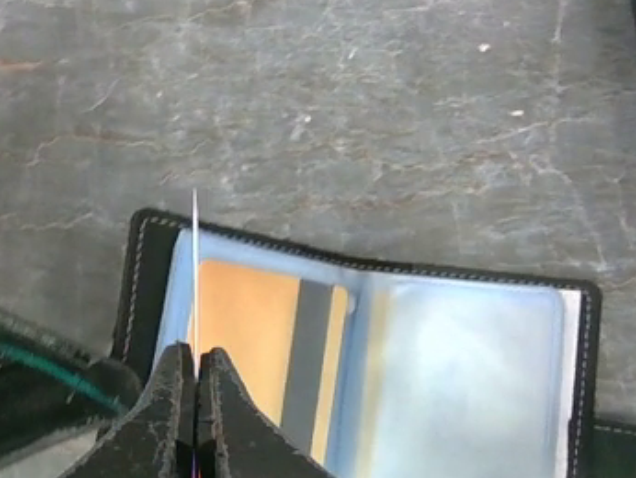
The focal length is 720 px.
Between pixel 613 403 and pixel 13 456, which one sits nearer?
pixel 13 456

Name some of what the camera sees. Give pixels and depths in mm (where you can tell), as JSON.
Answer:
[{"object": "open wallet", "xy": [449, 381], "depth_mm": 241}, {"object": "thin card", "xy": [195, 252]}, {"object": "orange card", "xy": [256, 344], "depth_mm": 237}]

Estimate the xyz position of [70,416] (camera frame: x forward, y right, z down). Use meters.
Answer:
(0.182, -0.065, 0.047)

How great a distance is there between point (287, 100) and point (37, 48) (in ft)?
0.35

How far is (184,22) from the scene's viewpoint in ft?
0.91

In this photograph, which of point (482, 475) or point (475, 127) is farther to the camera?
point (475, 127)

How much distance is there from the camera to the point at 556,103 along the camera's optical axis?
0.26m

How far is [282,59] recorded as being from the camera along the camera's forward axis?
27.0 centimetres

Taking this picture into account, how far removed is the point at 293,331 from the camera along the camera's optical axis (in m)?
0.24

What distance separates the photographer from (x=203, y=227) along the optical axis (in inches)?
10.16

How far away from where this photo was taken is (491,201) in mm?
251

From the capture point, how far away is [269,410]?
233 mm

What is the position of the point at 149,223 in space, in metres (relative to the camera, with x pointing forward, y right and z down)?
(0.253, -0.060, -0.006)

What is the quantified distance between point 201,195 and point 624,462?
0.16 m

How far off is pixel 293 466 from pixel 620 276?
0.18 meters

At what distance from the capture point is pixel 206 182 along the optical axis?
10.39 inches

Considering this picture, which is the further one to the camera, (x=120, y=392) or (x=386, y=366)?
(x=386, y=366)

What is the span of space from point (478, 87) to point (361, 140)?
0.140 ft
